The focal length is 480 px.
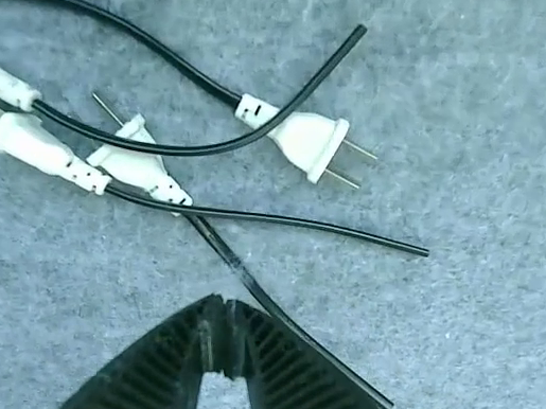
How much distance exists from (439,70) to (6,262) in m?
0.191

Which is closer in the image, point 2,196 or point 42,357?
point 2,196

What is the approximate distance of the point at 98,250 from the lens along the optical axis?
0.663 feet

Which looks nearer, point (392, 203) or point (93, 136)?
point (93, 136)

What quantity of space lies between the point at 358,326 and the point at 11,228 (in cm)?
15.7

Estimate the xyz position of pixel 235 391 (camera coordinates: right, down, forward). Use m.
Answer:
(-0.018, 0.093, 0.233)

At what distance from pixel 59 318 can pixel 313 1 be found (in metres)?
0.172

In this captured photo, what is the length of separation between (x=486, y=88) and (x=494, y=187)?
0.040 m

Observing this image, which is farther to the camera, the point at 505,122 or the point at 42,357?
the point at 42,357

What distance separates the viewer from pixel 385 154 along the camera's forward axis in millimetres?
187

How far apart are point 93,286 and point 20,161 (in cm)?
6.1

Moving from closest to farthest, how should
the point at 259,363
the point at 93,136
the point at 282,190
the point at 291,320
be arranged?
1. the point at 259,363
2. the point at 93,136
3. the point at 282,190
4. the point at 291,320

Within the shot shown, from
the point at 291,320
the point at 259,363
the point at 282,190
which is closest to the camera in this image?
the point at 259,363

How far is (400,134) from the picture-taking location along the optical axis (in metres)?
0.184

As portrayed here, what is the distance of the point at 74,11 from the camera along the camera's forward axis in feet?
0.546

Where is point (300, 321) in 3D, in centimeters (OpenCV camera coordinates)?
(1.3, 5.4, 21.7)

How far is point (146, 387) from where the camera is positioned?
92 millimetres

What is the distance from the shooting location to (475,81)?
6.93 inches

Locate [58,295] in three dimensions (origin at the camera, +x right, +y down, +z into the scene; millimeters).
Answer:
(-96, 40, 211)

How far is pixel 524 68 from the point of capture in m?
0.174

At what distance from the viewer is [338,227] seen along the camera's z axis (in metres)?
0.195

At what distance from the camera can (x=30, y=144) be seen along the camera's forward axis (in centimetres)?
16.3

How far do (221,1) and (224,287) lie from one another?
0.375ft
